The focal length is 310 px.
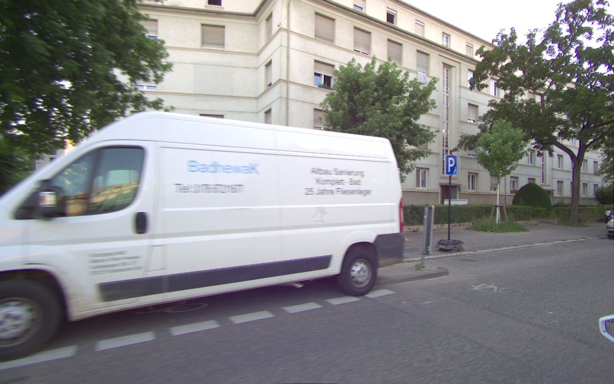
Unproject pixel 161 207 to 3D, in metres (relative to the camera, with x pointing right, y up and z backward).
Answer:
(-1.61, -0.14, -3.43)

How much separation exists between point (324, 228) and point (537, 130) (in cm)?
2079

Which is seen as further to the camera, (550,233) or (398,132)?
(550,233)

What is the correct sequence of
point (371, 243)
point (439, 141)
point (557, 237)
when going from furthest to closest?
1. point (439, 141)
2. point (557, 237)
3. point (371, 243)

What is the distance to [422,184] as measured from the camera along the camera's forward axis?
25.6 metres

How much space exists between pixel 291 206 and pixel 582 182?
52688mm

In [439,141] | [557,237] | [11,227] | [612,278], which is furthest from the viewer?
[439,141]

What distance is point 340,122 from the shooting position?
37.0ft

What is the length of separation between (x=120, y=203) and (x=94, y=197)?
24 centimetres

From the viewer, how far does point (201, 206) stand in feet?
12.0

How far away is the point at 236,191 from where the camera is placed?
389cm

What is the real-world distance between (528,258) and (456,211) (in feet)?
27.9

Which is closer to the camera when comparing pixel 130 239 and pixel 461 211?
pixel 130 239

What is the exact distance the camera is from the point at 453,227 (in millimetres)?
15840

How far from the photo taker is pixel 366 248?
5182 millimetres

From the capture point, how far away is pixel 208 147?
12.4 ft

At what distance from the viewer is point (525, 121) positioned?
2257 centimetres

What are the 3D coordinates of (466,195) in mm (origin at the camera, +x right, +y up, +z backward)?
(14095, -63, -28331)

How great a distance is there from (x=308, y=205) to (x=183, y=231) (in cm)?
166

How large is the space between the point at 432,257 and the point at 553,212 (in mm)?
19770

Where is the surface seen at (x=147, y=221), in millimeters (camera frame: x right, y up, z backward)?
(-1721, -281, -3342)

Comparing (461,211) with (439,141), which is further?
(439,141)

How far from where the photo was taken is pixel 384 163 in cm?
526
